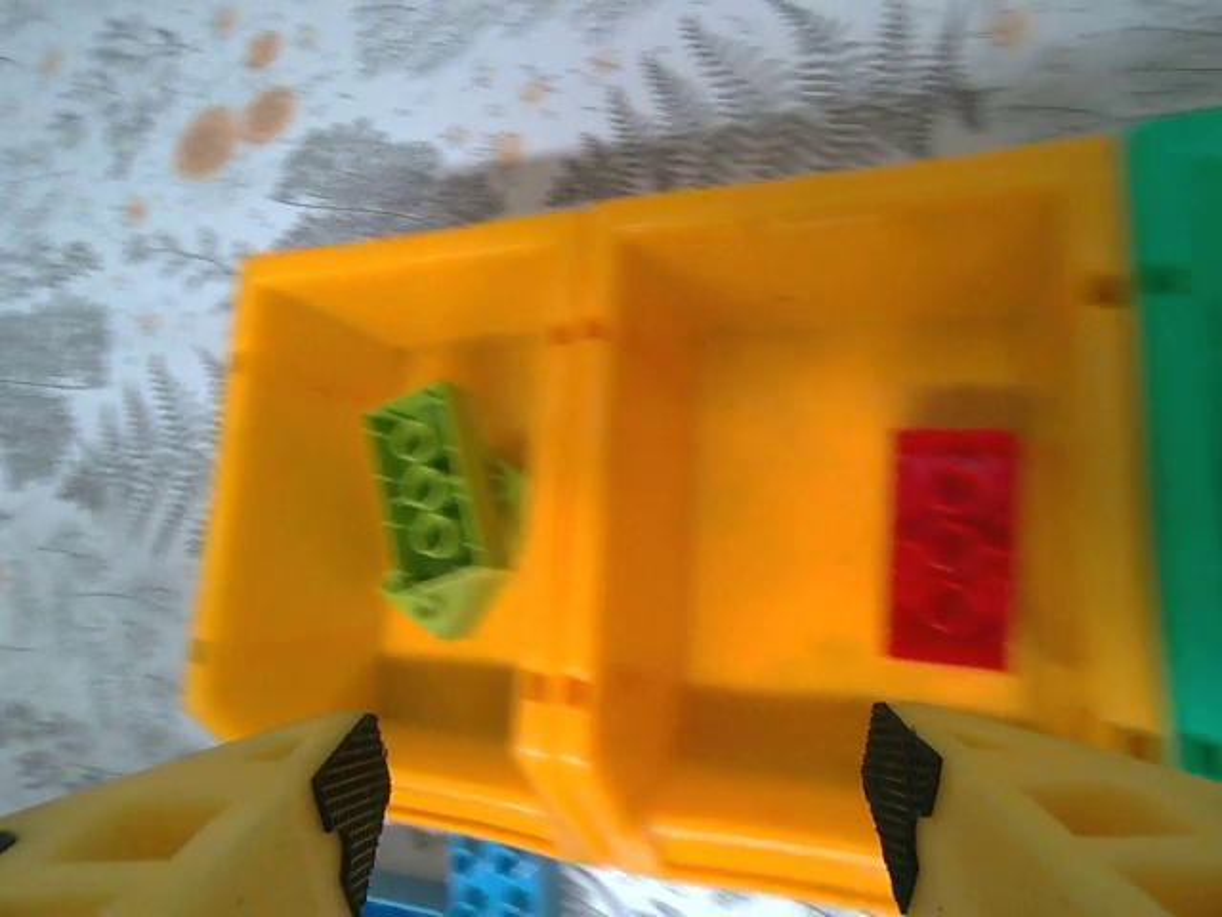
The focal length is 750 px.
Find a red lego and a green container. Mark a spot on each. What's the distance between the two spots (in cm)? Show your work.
Red lego: at (951, 545), depth ~ 20.1 cm
Green container: at (1184, 440), depth ~ 13.9 cm
Offset across the image ~ 3.1 cm
Depth offset = 20.1 - 13.9 = 6.2 cm
Straight-line distance = sqrt(offset across the image**2 + depth offset**2) = sqrt(3.1**2 + 6.2**2) = 6.9 cm
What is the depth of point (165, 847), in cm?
7.1
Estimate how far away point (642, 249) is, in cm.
19.6
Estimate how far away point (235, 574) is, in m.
0.23
